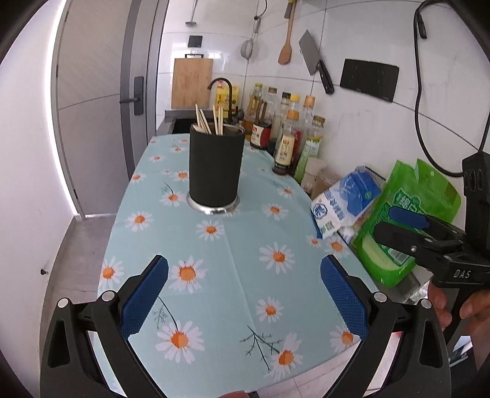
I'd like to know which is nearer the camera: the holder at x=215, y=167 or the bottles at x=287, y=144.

the holder

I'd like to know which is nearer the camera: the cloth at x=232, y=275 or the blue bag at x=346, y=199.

the cloth

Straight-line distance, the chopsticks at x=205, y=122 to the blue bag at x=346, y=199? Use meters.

about 0.338 m

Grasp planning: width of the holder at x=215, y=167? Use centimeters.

about 10.0 cm

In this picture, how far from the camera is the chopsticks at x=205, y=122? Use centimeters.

about 35.3 cm

